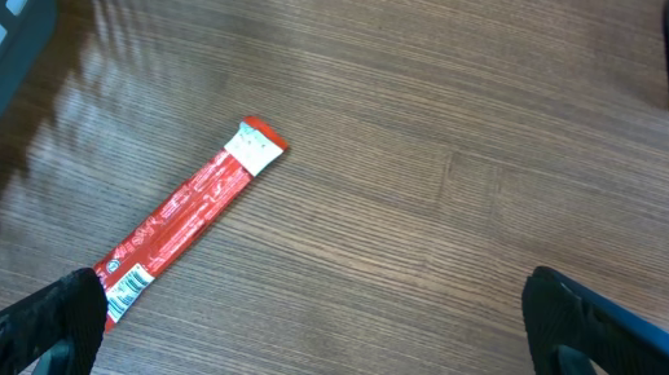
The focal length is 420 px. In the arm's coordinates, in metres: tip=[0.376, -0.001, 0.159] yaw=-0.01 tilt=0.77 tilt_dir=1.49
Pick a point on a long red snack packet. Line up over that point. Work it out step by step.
Long red snack packet: at (136, 263)
Going straight down, the gripper lands at: (296, 282)
Offset right in the picture ≈ -0.093 m
Offset up in the picture ≈ 0.010 m
Picture right, in the arm's axes = (cos(yaw), sin(yaw)) = (cos(-0.01), sin(-0.01)) = (1.000, -0.010)
Picture up, in the arm's axes = (-sin(yaw), cos(yaw)) = (0.010, 1.000)
Move = offset right · picture right + offset up · picture up = -0.093 · (1.000, -0.010) + 0.010 · (0.010, 1.000) = (-0.093, 0.011) m
Goal = tip + move = (0.376, -0.001) + (-0.093, 0.011) = (0.283, 0.010) m
Distance to move = √((-0.093)² + 0.011²) = 0.094 m
Lined up before the move (within 0.02 m)? 0.094 ≥ 0.02, so no
